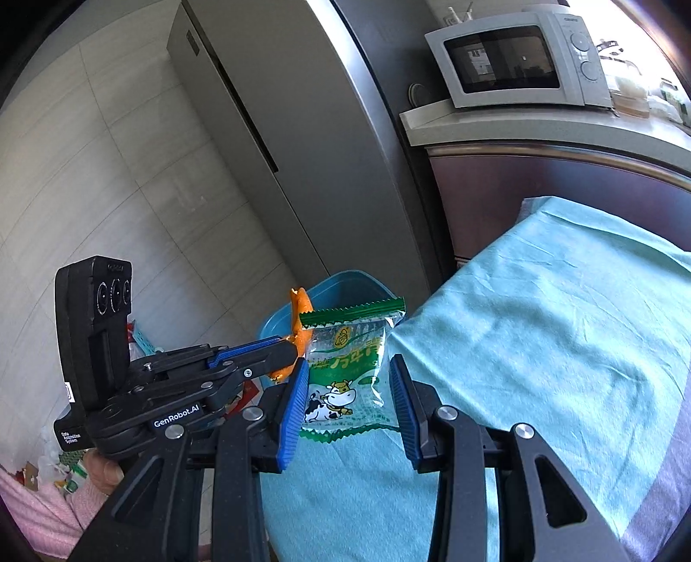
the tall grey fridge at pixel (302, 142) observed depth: 65.4 centimeters
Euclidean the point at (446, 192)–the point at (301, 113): 42.7 centimeters
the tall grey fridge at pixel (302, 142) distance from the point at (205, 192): 74.2 centimeters
